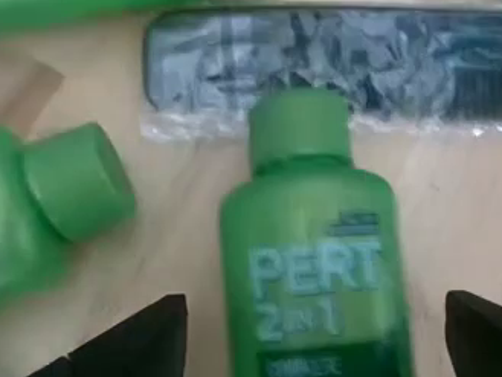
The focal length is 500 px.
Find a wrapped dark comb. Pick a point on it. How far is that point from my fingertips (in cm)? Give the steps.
Where the fingertips would meet: pixel (326, 310), depth: about 10.9 cm
Wrapped dark comb: pixel (391, 72), depth: about 13.1 cm
Forward = object depth - fingertip depth = 13.1 - 10.9 = 2.2 cm
Right of the fingertips: about 2.0 cm
Down from the fingertips: about -6.0 cm
Straight-line distance = sqrt(forward^2 + right^2 + down^2) = sqrt(2.2^2 + 2.0^2 + (-6.0)^2) = 6.7 cm
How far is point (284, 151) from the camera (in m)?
0.098
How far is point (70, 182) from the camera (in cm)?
10.6
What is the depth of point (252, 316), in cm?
9.0
